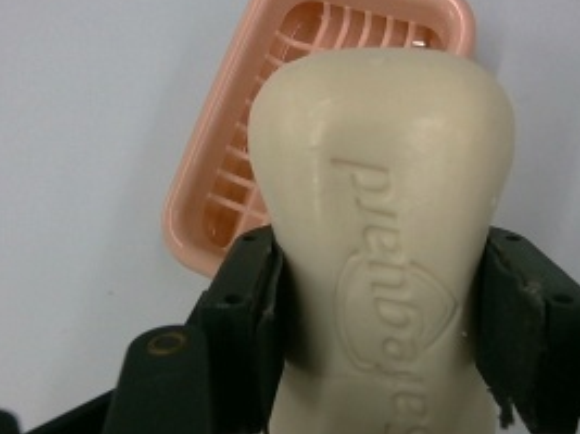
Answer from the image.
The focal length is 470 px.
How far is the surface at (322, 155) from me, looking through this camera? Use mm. Roughly 79 mm.
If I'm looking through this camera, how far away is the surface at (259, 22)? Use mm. Maybe 183 mm.
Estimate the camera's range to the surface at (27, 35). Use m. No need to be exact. The surface at (27, 35) sits about 0.27 m away.
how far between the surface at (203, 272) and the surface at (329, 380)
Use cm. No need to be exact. I'd say 9 cm.
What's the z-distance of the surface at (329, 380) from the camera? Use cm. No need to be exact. It's 8 cm away.
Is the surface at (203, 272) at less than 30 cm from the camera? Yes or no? Yes
